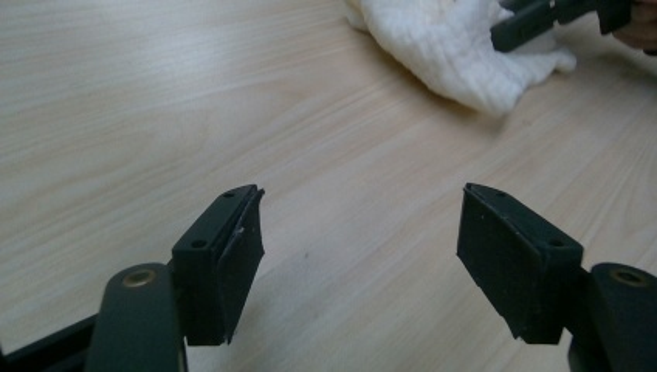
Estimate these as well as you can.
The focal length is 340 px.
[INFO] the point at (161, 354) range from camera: 2.0 in
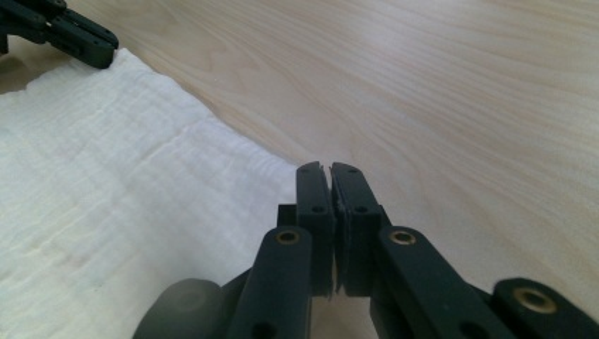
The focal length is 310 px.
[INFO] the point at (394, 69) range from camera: 7.6 in
